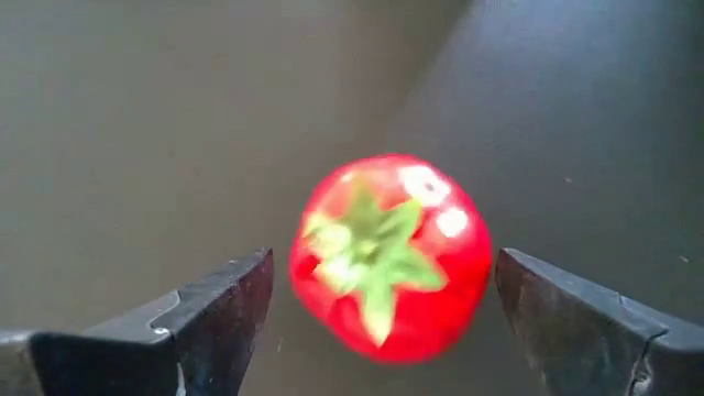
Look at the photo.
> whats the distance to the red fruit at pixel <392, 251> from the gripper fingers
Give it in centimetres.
1.1 centimetres.
